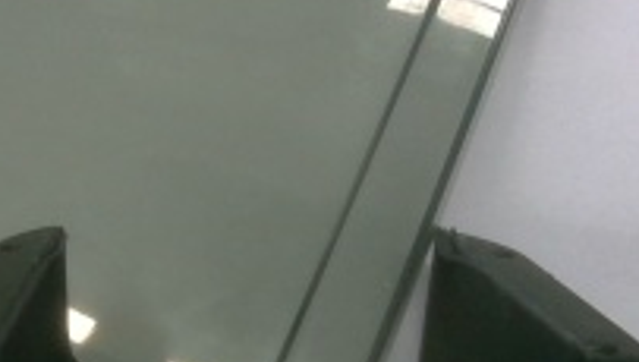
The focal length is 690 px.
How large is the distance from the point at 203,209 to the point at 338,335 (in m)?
0.031

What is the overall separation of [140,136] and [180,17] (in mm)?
27

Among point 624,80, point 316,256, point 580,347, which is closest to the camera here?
point 580,347

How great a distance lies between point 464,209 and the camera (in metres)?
0.108

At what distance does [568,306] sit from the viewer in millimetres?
75

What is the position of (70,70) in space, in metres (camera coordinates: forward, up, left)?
(0.135, 0.023, 0.051)

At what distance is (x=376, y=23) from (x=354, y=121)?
18 mm

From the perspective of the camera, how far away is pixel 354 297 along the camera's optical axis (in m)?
0.099

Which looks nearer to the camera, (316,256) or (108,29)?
(316,256)

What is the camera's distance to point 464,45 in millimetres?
118

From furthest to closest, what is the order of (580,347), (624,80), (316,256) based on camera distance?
(624,80) > (316,256) > (580,347)

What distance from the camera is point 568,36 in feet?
0.424

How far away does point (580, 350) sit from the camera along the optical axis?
68 millimetres

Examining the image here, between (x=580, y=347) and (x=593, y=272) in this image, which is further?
(x=593, y=272)

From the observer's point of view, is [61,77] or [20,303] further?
[61,77]

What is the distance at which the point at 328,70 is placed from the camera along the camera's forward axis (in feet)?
0.384

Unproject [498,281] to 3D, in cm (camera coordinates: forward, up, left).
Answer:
(8.0, -1.1, -1.9)

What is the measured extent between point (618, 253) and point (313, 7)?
0.207ft

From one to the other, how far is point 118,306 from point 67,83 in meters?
0.052

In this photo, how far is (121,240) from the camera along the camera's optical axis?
0.113 m

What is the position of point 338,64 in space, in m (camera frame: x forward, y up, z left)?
(0.117, 0.019, -0.002)

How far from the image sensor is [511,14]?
13.0cm
